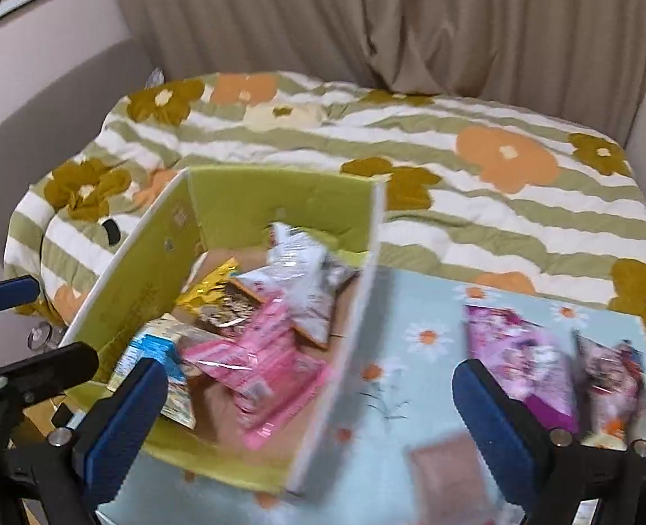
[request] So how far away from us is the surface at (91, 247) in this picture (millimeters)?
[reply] 743 mm.
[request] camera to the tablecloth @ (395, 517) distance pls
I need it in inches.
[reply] 9.4 in.
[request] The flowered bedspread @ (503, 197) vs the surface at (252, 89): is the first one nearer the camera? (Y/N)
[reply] Y.
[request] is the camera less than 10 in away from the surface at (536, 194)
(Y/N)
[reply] N.
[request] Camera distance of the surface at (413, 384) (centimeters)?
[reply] 32.0 cm.
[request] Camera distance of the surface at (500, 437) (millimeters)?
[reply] 74 mm.
